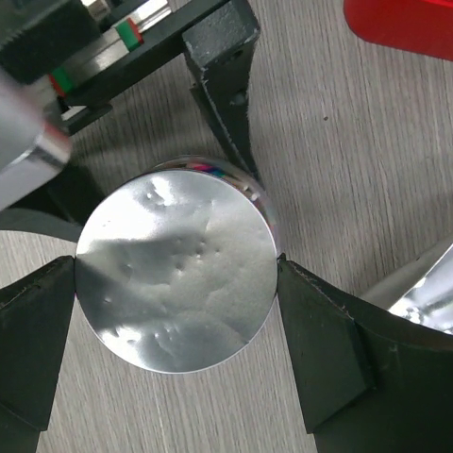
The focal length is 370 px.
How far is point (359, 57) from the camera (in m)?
0.215
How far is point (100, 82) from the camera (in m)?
0.108
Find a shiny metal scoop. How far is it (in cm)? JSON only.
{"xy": [438, 292], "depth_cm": 19.5}
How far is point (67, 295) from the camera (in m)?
0.134
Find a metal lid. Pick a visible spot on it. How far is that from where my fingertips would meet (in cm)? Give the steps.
Where the fingertips would meet: at (177, 270), depth ≈ 14.9 cm
Metal lid: at (177, 254), depth ≈ 14.5 cm
Forward = object depth − fingertip depth = 14.5 − 14.9 = -0.4 cm
Right of the fingertips ≈ 0.0 cm
Down from the fingertips ≈ -0.7 cm
Total distance = √(forward² + right² + down²) = √((-0.4)² + 0.0² + (-0.7)²) = 0.8 cm
